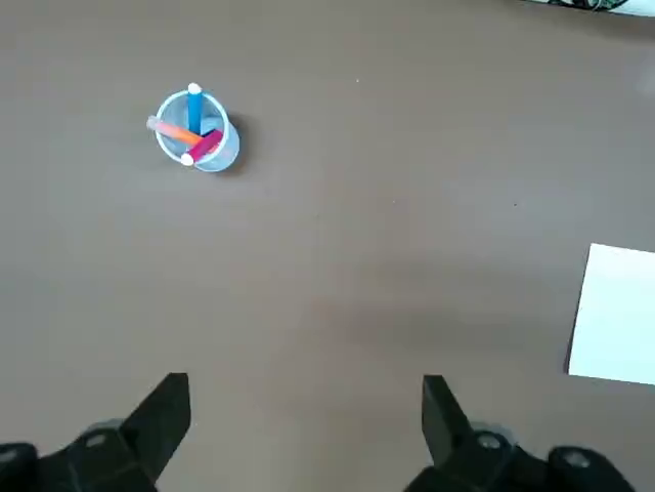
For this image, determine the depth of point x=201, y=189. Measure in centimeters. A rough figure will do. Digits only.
59
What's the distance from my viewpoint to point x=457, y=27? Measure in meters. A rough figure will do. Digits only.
0.58
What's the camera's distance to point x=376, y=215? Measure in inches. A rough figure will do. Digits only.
24
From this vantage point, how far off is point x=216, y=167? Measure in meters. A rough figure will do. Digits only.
0.56
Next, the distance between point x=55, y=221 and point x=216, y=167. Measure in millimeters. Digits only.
265
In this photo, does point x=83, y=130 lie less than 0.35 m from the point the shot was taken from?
no
